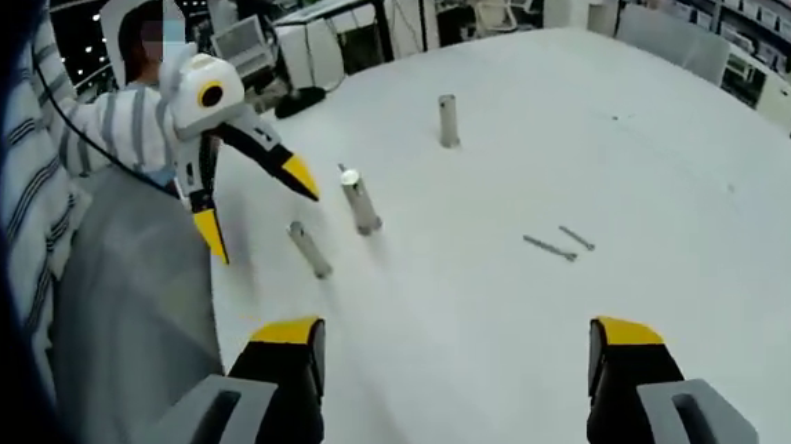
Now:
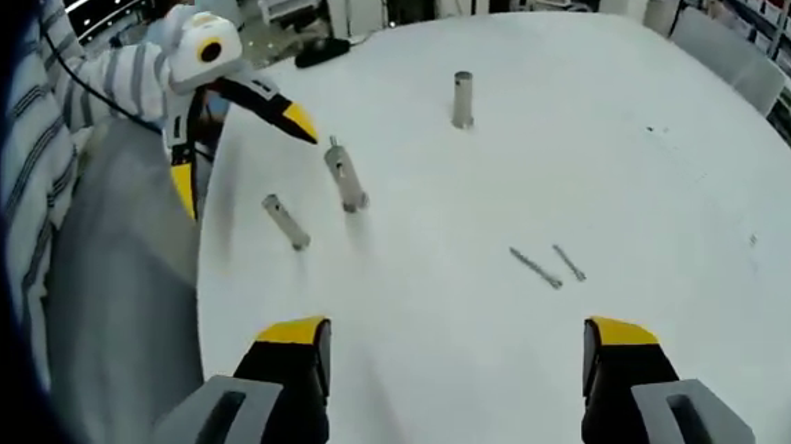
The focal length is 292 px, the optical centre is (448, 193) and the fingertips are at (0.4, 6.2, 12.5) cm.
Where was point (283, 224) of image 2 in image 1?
[307, 251]
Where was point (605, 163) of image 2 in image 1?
[585, 153]
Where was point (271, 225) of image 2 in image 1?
[294, 257]
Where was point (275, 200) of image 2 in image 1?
[299, 226]
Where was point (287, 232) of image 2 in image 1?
[311, 260]
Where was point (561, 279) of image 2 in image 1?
[574, 251]
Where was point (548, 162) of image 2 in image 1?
[535, 161]
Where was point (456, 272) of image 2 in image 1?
[480, 266]
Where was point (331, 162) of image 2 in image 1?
[347, 184]
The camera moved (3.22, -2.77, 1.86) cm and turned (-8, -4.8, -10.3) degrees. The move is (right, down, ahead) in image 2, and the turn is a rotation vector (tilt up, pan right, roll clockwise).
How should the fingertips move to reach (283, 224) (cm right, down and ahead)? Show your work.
Match in image 1: (307, 251)
Lens distortion: too large to triangulate
Estimated depth: about 20.1 cm
Right of the camera: about -12.8 cm
Down from the camera: about 2.4 cm
Offset = (right, down, depth) - fingertips = (-12.8, 2.4, 20.1) - (0.4, 6.2, 12.5) = (-13.2, -3.8, 7.6) cm
Would the fingertips close on that exact spot? no
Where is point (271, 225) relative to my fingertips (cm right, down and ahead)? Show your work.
Match in image 1: (294, 257)
Lens distortion: too large to triangulate
Estimated depth: about 24.8 cm
Right of the camera: about -17.4 cm
Down from the camera: about 3.1 cm
Offset = (right, down, depth) - fingertips = (-17.4, 3.1, 24.8) - (0.4, 6.2, 12.5) = (-17.8, -3.1, 12.3) cm
Would the fingertips close on that exact spot? no
